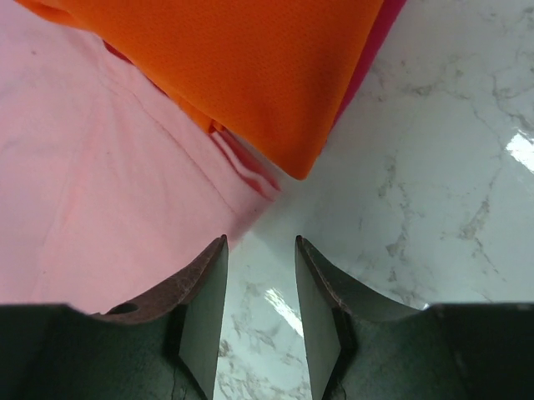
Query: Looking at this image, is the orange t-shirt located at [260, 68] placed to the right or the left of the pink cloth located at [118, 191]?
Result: Right
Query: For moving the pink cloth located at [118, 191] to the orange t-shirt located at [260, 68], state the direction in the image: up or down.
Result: Up
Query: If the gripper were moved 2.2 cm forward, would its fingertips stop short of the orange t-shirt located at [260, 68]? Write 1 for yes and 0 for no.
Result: 0
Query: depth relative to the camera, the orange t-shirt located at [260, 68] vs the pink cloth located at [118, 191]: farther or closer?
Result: Closer
